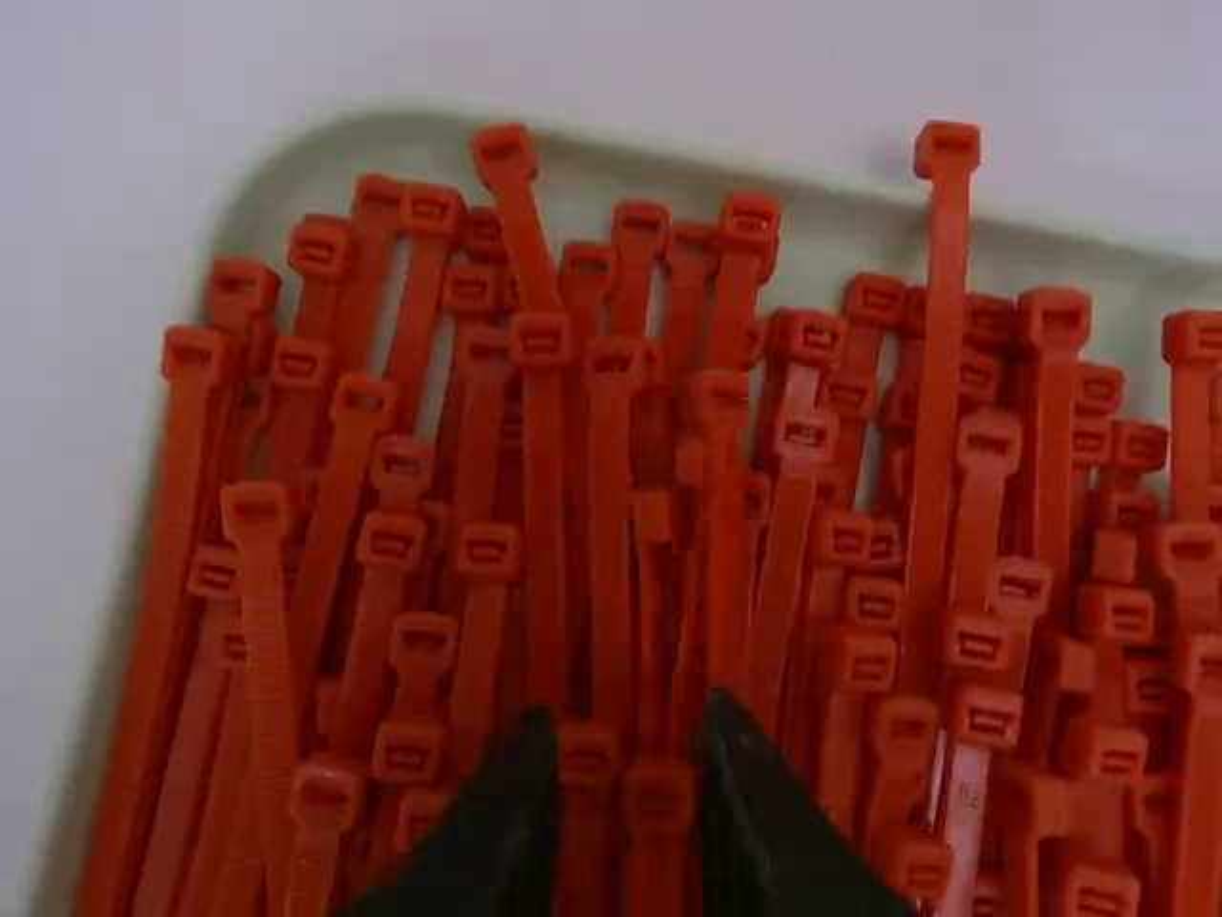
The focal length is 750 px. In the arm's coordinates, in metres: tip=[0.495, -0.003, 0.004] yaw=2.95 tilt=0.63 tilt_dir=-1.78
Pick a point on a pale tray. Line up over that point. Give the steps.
Pale tray: pixel (308, 161)
Going straight down, the gripper lands at: (629, 720)
Offset right in the image ~ -0.054 m
Offset up in the image ~ 0.089 m
Image right, in the arm's axes = (cos(yaw), sin(yaw)) = (cos(2.95), sin(2.95)) = (-0.982, 0.190)
Image up, in the arm's axes = (-sin(yaw), cos(yaw)) = (-0.190, -0.982)
Move = offset right * image right + offset up * image up = -0.054 * (-0.982, 0.190) + 0.089 * (-0.190, -0.982) = (0.036, -0.098) m
Goal = tip + move = (0.495, -0.003) + (0.036, -0.098) = (0.531, -0.101) m
Length of the move = sqrt(0.036**2 + (-0.098)**2) = 0.104 m
Already lined up (within 0.02 m)? 0.104 >= 0.02, so no
